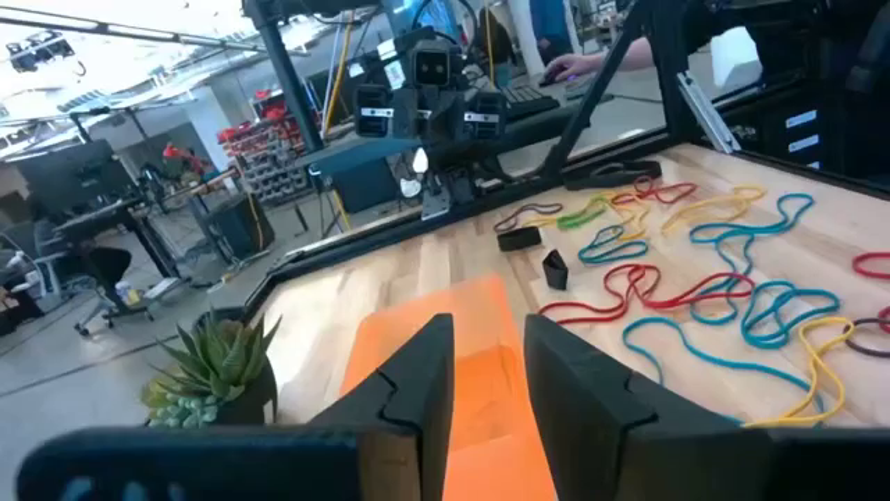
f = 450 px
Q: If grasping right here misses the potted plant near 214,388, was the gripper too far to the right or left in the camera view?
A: Right.
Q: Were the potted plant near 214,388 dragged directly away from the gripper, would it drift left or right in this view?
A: Left.
